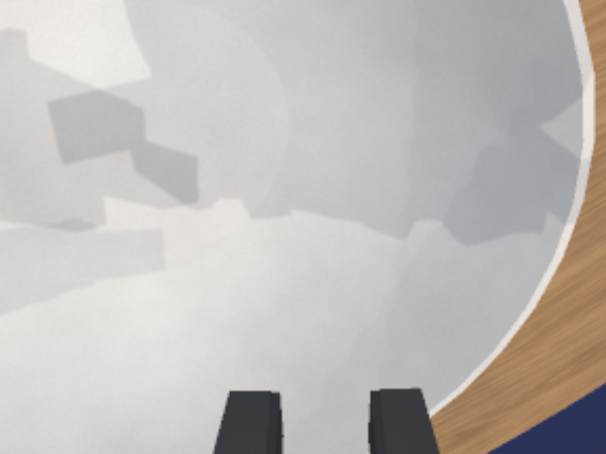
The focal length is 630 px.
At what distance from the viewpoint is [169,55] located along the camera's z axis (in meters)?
0.147

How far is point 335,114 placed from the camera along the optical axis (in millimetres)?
166

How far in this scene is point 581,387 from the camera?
307 millimetres

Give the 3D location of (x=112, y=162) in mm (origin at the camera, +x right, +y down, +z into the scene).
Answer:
(-50, -17, 160)

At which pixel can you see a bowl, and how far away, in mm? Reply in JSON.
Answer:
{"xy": [135, 116], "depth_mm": 154}

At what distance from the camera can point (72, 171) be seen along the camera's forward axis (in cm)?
15.8

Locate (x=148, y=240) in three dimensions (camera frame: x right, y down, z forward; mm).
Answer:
(-44, 4, 178)

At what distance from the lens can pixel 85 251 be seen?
6.87 inches

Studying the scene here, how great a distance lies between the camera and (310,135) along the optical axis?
0.169 meters

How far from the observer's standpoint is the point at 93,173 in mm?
161

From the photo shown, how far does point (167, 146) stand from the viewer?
162mm
